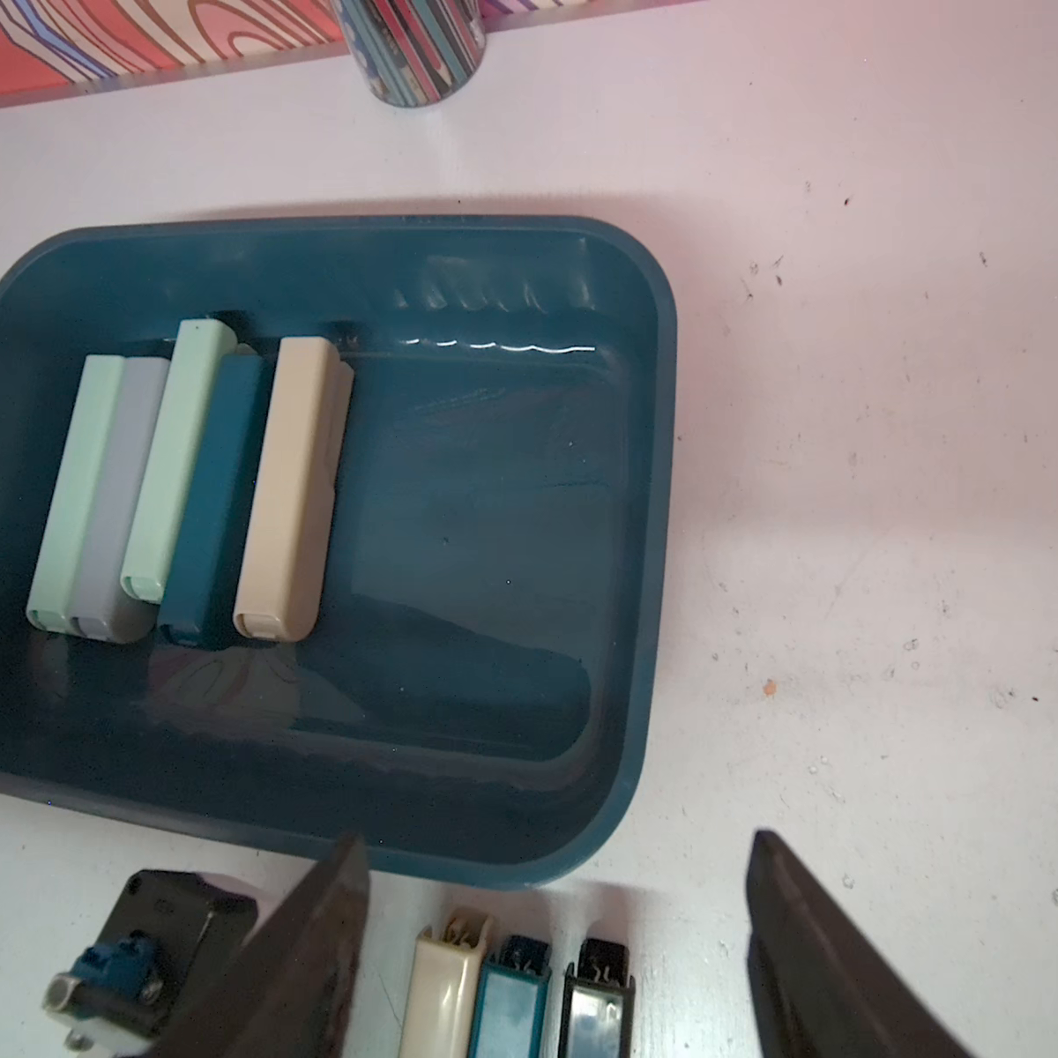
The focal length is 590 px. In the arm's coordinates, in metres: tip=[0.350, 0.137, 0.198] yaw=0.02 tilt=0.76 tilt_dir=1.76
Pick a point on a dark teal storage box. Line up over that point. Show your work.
Dark teal storage box: pixel (446, 729)
Where the gripper would land: (621, 785)
Gap right in the image ≈ -0.089 m
Gap up in the image ≈ 0.015 m
Image right, in the arm's axes = (cos(yaw), sin(yaw)) = (cos(0.02), sin(0.02)) = (1.000, 0.020)
Image up, in the arm's axes = (-sin(yaw), cos(yaw)) = (-0.020, 1.000)
Move = gap right * image right + gap up * image up = -0.089 * (1.000, 0.020) + 0.015 * (-0.020, 1.000) = (-0.089, 0.013) m
Target = tip + move = (0.350, 0.137) + (-0.089, 0.013) = (0.261, 0.150) m
Distance to move = sqrt((-0.089)^2 + 0.013^2) = 0.090 m
Lined up before moving (within 0.02 m)? 0.090 >= 0.02, so no
